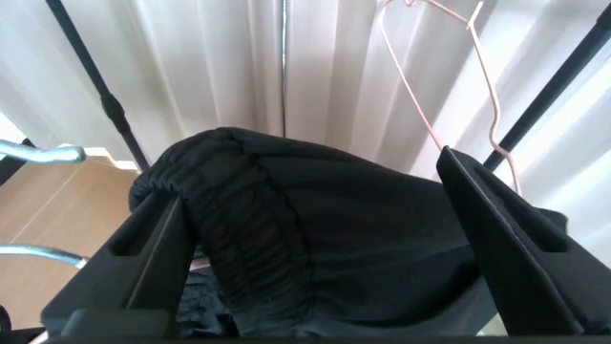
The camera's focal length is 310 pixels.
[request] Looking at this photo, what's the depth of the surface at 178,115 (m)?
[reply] About 1.045m.
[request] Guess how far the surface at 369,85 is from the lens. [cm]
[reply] About 75.9cm.
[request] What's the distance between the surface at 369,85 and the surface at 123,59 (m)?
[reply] About 0.741m.
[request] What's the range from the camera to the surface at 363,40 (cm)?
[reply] About 67.4cm.
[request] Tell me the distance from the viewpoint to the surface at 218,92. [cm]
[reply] About 88.9cm.
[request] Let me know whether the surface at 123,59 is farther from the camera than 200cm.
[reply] No.
